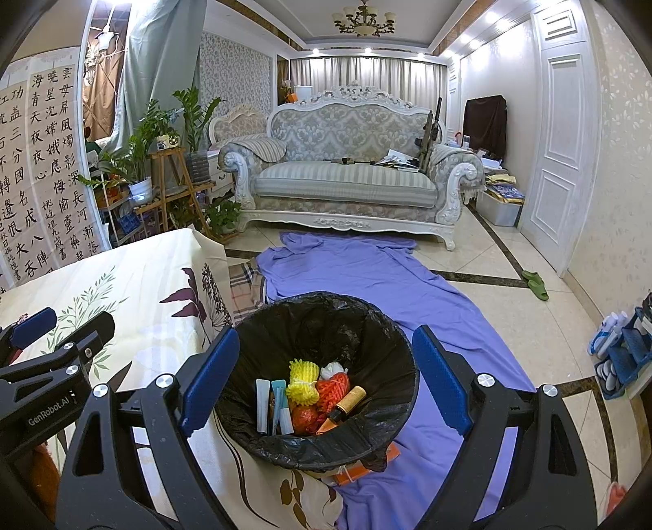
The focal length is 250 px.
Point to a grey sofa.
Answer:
(346, 179)

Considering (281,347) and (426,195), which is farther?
(426,195)

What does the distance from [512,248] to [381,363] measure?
2045mm

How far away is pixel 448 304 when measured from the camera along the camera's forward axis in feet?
3.823

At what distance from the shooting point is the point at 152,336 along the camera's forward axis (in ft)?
0.764

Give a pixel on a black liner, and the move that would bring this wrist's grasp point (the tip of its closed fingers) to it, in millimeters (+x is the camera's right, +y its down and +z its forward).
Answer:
(326, 322), offset (-1, 61, 282)

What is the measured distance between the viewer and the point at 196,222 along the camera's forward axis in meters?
1.525

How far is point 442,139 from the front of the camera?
1.760m

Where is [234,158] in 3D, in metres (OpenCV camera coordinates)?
(-0.667, -0.760, 1.621)

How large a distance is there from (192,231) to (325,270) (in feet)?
3.268

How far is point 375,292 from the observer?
1267 mm

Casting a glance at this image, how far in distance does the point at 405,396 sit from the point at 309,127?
7.290 ft

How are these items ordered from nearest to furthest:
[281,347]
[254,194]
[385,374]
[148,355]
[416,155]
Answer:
[148,355] → [385,374] → [281,347] → [254,194] → [416,155]

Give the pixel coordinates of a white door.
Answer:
(562, 163)

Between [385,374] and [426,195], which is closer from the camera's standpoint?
[385,374]

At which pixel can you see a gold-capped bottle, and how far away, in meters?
(346, 403), 0.335 meters

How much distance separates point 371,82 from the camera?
456.4 centimetres

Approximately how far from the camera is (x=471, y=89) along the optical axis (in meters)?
2.989

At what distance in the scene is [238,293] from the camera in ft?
4.141

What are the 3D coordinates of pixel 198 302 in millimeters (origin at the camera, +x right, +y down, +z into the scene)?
(-186, 56, 329)

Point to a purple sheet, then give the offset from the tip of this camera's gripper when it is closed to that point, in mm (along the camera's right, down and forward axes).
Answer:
(366, 269), offset (230, -2, 1310)

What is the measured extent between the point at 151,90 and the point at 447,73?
5.794 m
